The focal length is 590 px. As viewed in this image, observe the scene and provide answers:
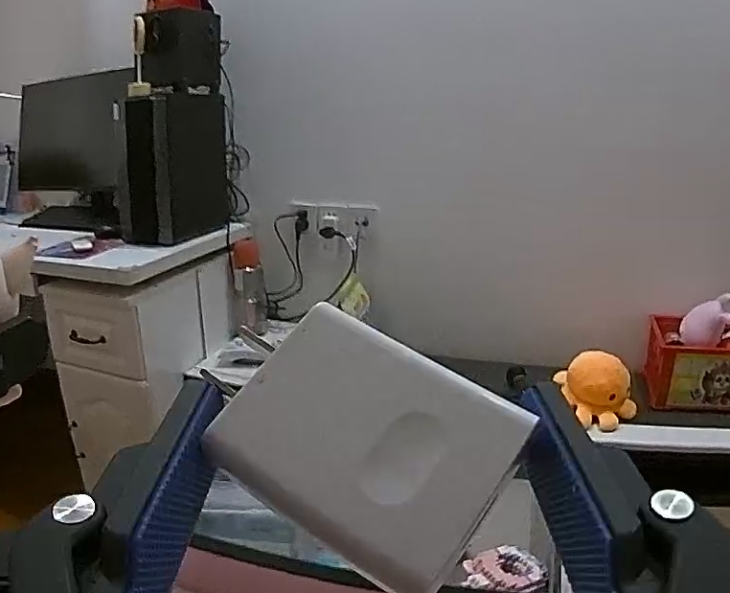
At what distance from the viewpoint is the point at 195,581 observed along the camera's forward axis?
1.246ft

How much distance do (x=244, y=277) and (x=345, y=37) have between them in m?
0.690

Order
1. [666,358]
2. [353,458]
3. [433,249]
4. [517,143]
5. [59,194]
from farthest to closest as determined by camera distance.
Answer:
[59,194]
[433,249]
[517,143]
[666,358]
[353,458]

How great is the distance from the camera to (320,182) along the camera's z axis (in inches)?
61.92

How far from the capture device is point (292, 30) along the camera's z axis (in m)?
1.476

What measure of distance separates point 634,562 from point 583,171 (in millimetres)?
1424

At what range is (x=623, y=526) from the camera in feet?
0.231

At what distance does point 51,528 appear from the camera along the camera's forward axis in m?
0.069

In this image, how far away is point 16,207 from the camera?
1.933 meters

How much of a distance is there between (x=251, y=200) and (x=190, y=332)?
0.446 meters

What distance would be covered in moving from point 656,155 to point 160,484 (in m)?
1.464

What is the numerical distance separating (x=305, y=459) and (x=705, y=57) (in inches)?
58.92

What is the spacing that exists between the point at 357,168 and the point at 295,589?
1288mm

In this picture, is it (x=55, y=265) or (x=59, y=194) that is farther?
(x=59, y=194)

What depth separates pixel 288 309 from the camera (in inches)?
66.43

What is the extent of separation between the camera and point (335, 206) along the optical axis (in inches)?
61.99

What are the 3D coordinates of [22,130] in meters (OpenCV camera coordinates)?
(-1.141, -0.527, 1.672)

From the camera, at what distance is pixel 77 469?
1.669 m

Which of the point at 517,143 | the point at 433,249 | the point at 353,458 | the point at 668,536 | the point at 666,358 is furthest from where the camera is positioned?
the point at 433,249

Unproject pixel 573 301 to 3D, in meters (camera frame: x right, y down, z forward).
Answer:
(0.532, 0.018, 1.452)

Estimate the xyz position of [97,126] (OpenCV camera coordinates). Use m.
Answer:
(-0.787, -0.483, 1.556)

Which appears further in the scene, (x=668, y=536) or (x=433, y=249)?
(x=433, y=249)

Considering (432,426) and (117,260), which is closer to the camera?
(432,426)
